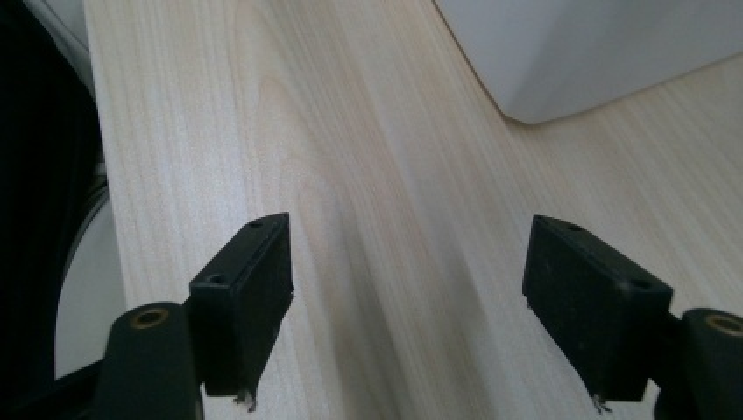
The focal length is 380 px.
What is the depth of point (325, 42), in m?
0.160
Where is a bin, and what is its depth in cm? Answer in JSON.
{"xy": [587, 53], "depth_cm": 10.4}
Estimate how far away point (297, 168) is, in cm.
14.3
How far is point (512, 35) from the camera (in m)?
0.114
